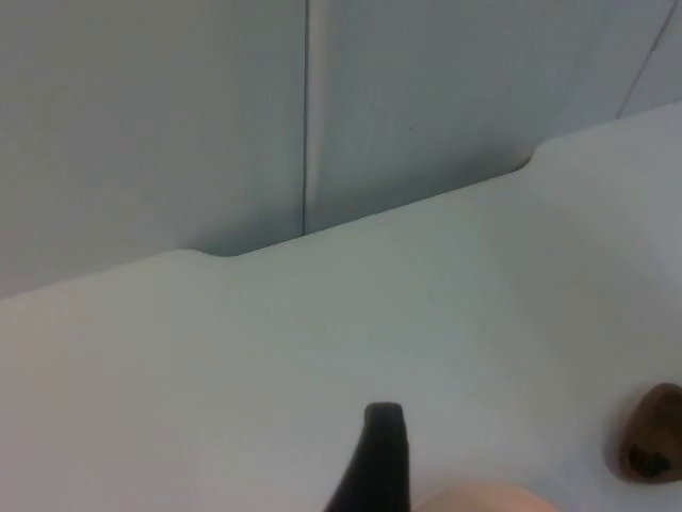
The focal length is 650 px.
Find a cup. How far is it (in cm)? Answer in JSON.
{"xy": [650, 435], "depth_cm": 52.9}
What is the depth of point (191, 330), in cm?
58.0
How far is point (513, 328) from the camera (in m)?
0.601
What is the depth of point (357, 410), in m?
0.545
